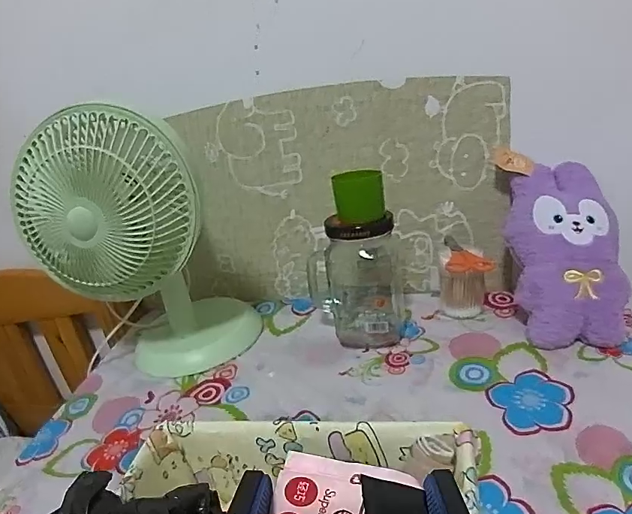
**Question:** Could you estimate how far point (401, 258) is from the camera? Report lengths in mm.
**Answer:** Approximately 606 mm.

**Question:** Could you estimate how far point (577, 222) is from the camera? Report lengths in mm.
**Answer:** Approximately 446 mm.

**Question:** Could you estimate how far point (133, 56) is from the camera? Report lengths in mm.
**Answer:** Approximately 572 mm.

